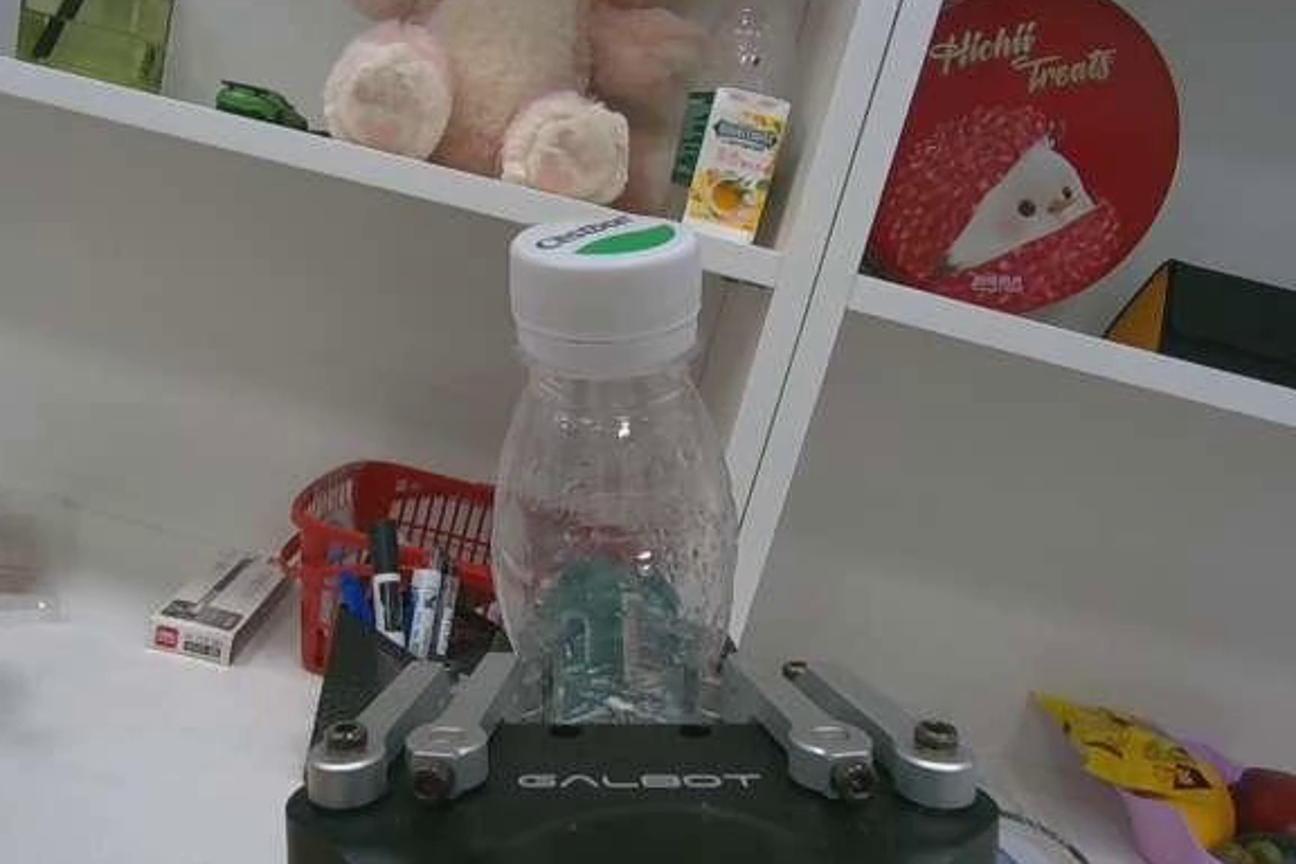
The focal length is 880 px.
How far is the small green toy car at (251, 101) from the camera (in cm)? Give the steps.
Real size ≈ 4.9 cm
Opposite edges: (216, 93), (299, 113)
Apparent size = sqrt((299 - 216)^2 + (113 - 93)^2) = 85 px
Distance = focal length * real size / apparent size = 880 * 4.9 / 85 = 50.7 cm
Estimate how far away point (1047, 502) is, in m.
0.681
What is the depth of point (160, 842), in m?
0.409
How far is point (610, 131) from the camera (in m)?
0.466
